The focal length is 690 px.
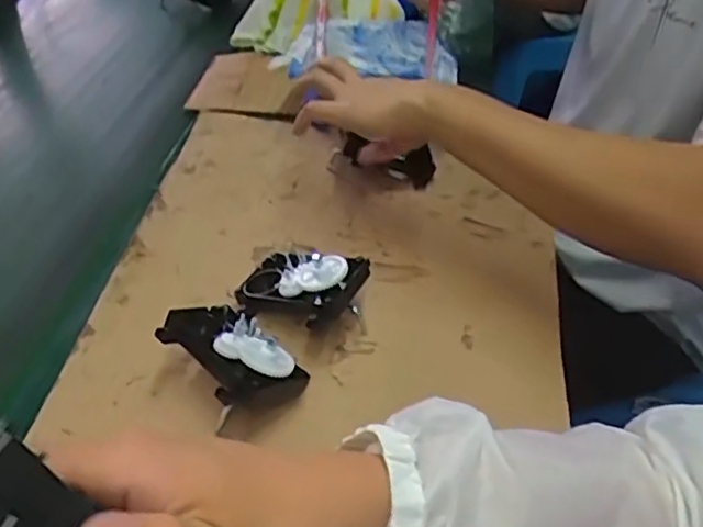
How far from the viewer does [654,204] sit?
0.460 meters

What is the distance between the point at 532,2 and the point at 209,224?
631 mm

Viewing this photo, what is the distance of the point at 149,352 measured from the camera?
0.546 metres

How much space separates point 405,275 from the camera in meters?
0.619

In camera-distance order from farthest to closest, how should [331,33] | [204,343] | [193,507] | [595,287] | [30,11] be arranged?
[30,11]
[331,33]
[595,287]
[204,343]
[193,507]

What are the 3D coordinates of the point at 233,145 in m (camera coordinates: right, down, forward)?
(-0.135, -0.135, 0.787)

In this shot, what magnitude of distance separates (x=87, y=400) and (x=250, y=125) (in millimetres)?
408

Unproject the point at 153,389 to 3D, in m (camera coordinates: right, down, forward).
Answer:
(-0.149, 0.094, 0.518)

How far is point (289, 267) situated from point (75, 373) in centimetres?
18.8

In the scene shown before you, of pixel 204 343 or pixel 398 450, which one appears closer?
pixel 398 450

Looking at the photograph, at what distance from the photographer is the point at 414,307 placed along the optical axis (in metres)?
0.584

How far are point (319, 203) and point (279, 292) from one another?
0.557ft

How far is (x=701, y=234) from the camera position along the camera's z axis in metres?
0.457

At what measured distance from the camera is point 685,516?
0.337 meters

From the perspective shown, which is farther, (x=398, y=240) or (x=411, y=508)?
(x=398, y=240)

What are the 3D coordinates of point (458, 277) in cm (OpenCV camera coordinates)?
(9.7, 1.2, 62.6)

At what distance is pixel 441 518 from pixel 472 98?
37.4 cm

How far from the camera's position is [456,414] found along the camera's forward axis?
1.085 feet

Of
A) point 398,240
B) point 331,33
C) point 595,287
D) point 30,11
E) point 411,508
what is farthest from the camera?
point 30,11

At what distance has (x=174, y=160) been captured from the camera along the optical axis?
76.6 cm

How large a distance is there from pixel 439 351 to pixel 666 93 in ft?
1.227

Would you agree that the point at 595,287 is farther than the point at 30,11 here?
No

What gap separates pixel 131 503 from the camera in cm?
24.0
